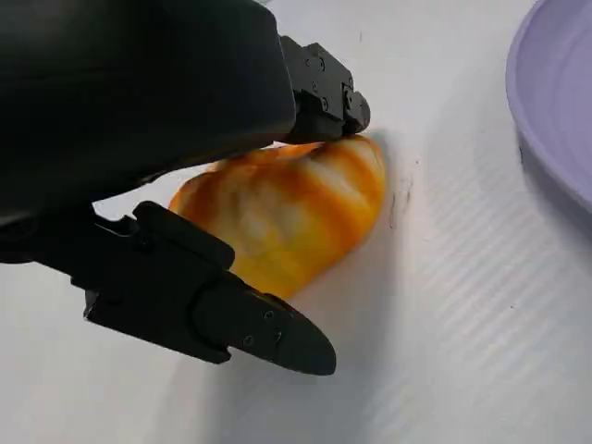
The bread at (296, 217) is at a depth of 13.3 centimetres.
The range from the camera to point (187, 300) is 8.7 centimetres.
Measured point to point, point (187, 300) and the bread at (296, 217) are 5.7 centimetres apart.
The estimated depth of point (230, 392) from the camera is 14.3 centimetres.
